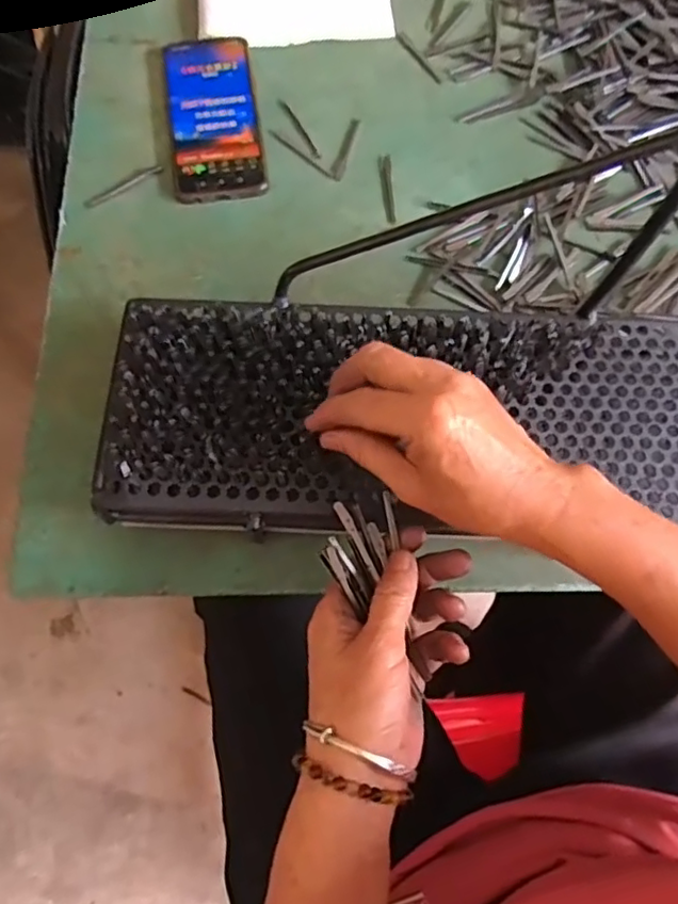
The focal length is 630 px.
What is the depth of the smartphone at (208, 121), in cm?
53.5
